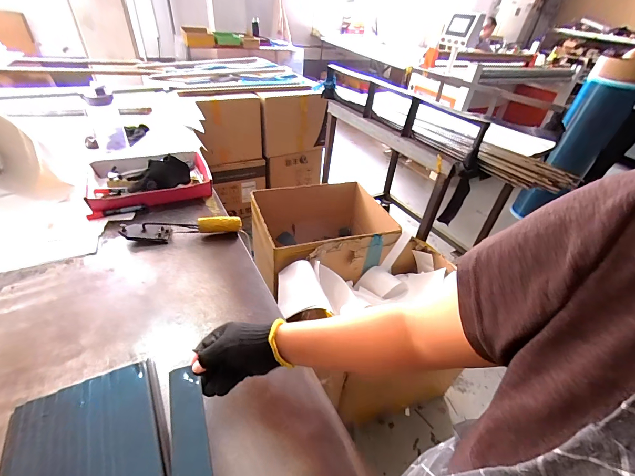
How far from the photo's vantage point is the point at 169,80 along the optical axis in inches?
81.06

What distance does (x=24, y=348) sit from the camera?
1.604ft

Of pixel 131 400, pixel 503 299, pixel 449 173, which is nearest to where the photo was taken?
pixel 503 299

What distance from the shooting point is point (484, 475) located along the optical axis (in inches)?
7.50

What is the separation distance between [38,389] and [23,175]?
0.780 meters

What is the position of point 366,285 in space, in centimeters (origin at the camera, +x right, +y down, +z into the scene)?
(19.8, 19.4, 123.4)

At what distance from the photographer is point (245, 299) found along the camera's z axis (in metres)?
0.605

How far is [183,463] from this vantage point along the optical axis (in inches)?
14.76

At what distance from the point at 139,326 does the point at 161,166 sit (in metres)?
0.490

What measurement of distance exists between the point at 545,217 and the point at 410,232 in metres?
1.098

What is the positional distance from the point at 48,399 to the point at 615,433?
60.0 centimetres

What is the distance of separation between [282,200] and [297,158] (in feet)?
2.503

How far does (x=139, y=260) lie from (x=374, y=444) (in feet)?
3.329

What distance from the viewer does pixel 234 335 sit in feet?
1.333

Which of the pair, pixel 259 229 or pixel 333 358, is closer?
pixel 333 358

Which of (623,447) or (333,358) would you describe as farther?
(333,358)

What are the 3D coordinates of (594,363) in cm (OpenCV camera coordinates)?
(14.3, 6.5, 15.6)

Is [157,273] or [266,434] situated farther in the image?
[157,273]

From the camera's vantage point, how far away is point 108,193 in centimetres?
82.2

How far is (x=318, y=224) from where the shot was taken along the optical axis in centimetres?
152.4

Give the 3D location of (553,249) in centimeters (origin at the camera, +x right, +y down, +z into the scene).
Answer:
(14.1, 0.7, 18.1)

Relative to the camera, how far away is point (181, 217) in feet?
2.657

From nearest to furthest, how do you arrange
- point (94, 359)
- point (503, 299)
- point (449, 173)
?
point (503, 299)
point (94, 359)
point (449, 173)
